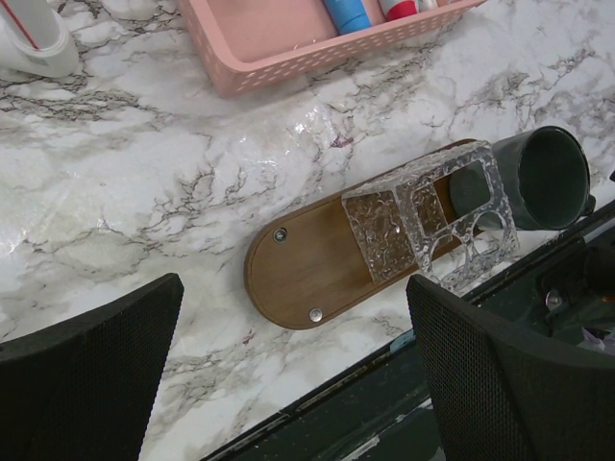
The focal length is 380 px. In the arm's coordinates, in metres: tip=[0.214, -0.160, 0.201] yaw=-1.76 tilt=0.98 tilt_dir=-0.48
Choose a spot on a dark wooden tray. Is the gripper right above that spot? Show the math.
Dark wooden tray: pixel (298, 274)
Where the gripper would land: (218, 266)
Offset right in the picture ≈ 0.063 m
Offset up in the picture ≈ -0.007 m
Picture right, in the arm's axes = (cos(yaw), sin(yaw)) = (cos(-1.76), sin(-1.76)) = (-0.188, -0.982)
Picture up, in the arm's axes = (-sin(yaw), cos(yaw)) = (0.982, -0.188)
Move = offset right × picture right + offset up × picture up = 0.063 × (-0.188, -0.982) + (-0.007) × (0.982, -0.188) = (-0.019, -0.061) m
New position = tip + move = (0.214, -0.160) + (-0.019, -0.061) = (0.195, -0.221) m
Length of the move = √((-0.019)² + (-0.061)²) = 0.064 m
Lined up (within 0.02 m)? 0.064 ≥ 0.02, so no
